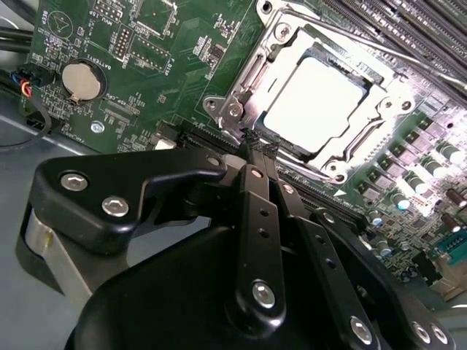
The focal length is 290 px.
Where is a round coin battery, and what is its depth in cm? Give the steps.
Location: (79, 81)
Endpoints: (64, 89), (102, 70)
Size in pixels = √((102 − 64)² + (89 − 70)²) = 42 px
Physical size ≈ 2.3 cm
Distance from the camera = focal length × physical size ÷ size in pixels = 290 × 2.3 ÷ 42 = 15.9 cm
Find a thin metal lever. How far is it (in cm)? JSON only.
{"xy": [387, 52], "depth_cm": 14.6}
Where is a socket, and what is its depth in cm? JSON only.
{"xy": [394, 94], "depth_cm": 15.5}
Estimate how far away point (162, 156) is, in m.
0.100
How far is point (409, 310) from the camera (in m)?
0.082
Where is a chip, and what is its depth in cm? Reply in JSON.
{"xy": [311, 101], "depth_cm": 15.3}
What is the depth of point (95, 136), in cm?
17.5
